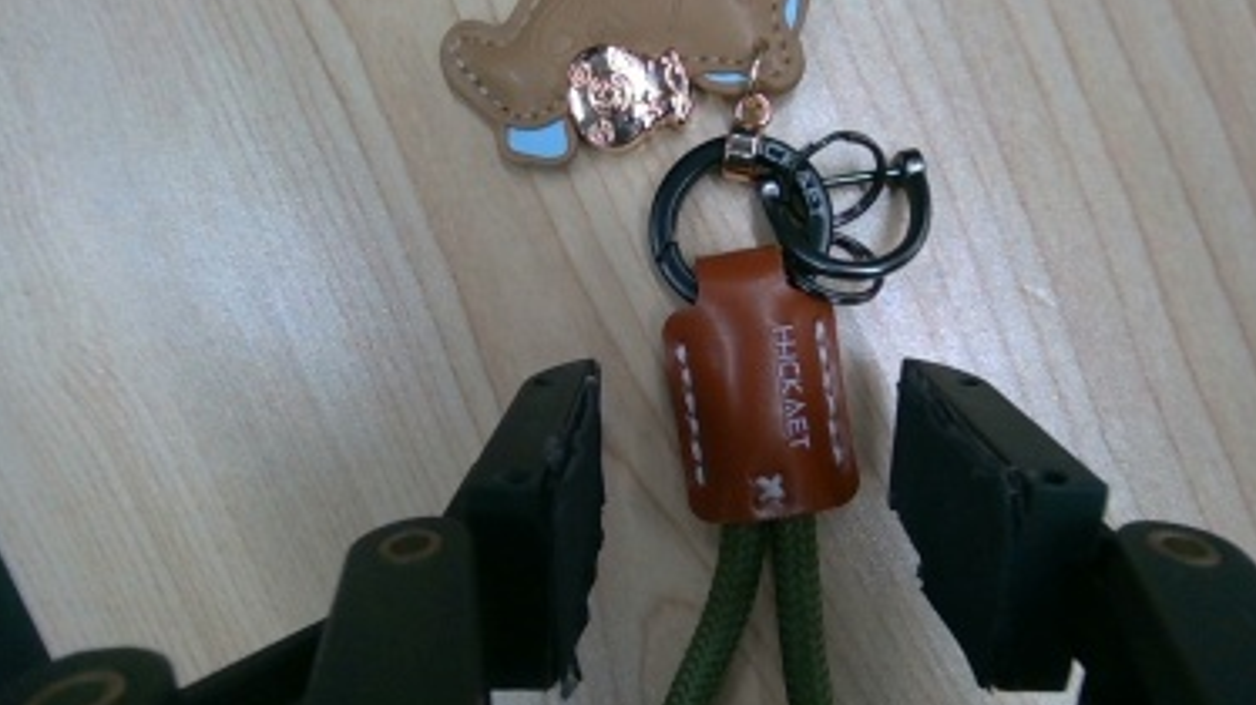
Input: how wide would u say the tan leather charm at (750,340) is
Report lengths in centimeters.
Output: 2.5 centimeters
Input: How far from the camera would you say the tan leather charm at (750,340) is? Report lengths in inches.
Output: 4.1 inches
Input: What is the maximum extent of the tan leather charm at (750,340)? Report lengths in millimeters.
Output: 39 millimeters
